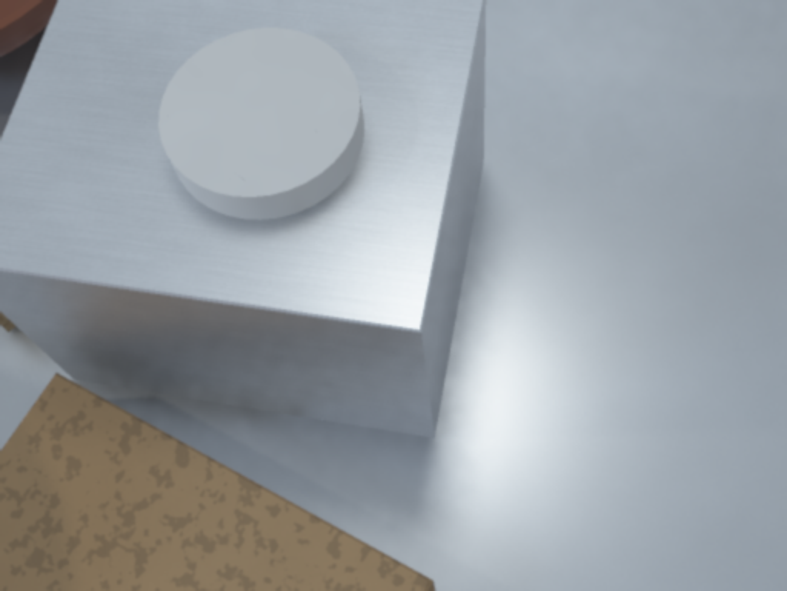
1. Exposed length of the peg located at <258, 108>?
about 10 millimetres
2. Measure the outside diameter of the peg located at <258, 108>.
about 44 millimetres
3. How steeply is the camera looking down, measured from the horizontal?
about 65°
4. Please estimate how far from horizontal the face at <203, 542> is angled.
about 0°
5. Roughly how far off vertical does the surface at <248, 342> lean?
about 0°
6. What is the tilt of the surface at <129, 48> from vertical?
about 90°
